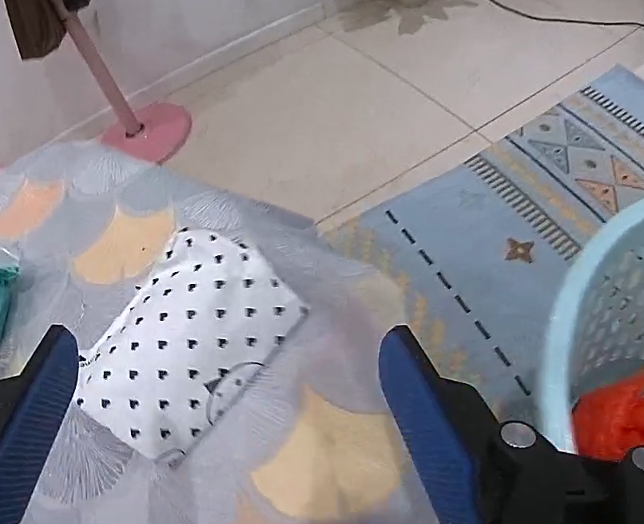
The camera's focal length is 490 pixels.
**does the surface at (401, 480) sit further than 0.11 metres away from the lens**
Yes.

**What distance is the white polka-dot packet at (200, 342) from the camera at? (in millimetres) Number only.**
176

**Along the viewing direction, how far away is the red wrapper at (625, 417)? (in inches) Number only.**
12.5

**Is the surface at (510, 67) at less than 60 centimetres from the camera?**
No.

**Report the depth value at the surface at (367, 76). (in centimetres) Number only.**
150.1

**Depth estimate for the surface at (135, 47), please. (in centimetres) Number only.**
152.0

